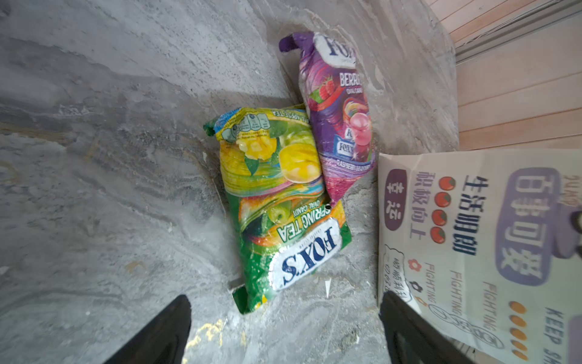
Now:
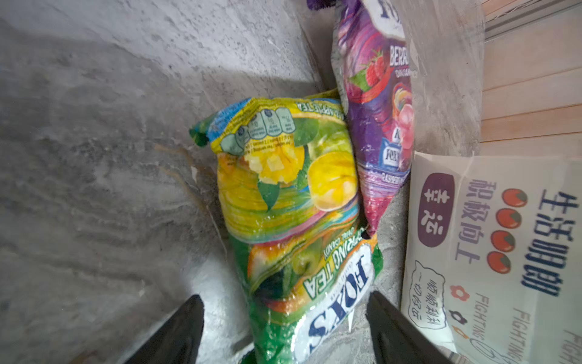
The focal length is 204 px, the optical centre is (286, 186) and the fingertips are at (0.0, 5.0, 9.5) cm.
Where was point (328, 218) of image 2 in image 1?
[295, 188]
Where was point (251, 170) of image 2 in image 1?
[240, 150]
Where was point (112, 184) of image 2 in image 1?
[155, 158]
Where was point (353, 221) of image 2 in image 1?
[318, 196]
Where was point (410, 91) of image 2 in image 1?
[363, 104]
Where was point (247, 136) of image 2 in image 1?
[238, 129]
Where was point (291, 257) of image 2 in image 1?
[267, 208]
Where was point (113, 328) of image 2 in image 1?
[152, 249]
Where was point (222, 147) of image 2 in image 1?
[223, 136]
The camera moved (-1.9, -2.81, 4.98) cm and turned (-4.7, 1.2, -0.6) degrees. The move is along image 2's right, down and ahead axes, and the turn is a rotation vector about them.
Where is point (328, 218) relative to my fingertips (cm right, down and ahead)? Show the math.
Same point in image 1: (295, 188)
Lens distortion: small
With the camera's turn undone = (295, 188) rotated by (4.7, -1.2, 0.6) degrees = (291, 171)
Parallax in y = 171 - 218 = -47 px
Pixels from centre = 171 - 186 = -15 px
Depth = (focal length × move down - pixels from centre × move ahead) / parallax = (204 × (-2.81) - (-15) × 4.98) / (-47) = (-573.24 - (-74.7)) / (-47) = -498.54 / (-47) = 10.6 cm
Right of the camera = (x - centre x) × depth / focal length = (328 - 286) × 10.6 / 204 = 2.2 cm
Down from the camera = (y - centre y) × depth / focal length = (218 - 186) × 10.6 / 204 = 1.7 cm
From the fingertips = (right, down, depth) - fingertips = (2.2, 1.7, 10.6) - (0.0, 5.0, 9.5) = (2.2, -3.3, 1.1) cm
Would closing now pinch that exact spot? no
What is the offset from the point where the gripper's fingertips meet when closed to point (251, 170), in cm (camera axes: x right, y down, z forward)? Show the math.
Same point in image 1: (240, 150)
Lens distortion: small
With the camera's turn undone = (240, 150) rotated by (4.7, -1.2, 0.6) degrees = (235, 132)
Parallax in y = 132 - 170 = -38 px
Pixels from centre = 132 - 186 = -54 px
Depth = (focal length × move down - pixels from centre × move ahead) / parallax = (204 × (-2.81) - (-54) × 4.98) / (-38) = (-573.24 - (-268.92)) / (-38) = -304.32 / (-38) = 8.0 cm
Right of the camera = (x - centre x) × depth / focal length = (251 - 286) × 8.0 / 204 = -1.4 cm
Down from the camera = (y - centre y) × depth / focal length = (170 - 186) × 8.0 / 204 = -0.6 cm
From the fingertips = (right, down, depth) - fingertips = (-1.4, -0.6, 8.0) - (0.0, 5.0, 9.5) = (-1.4, -5.6, -1.5) cm
Would closing now pinch that exact spot? no
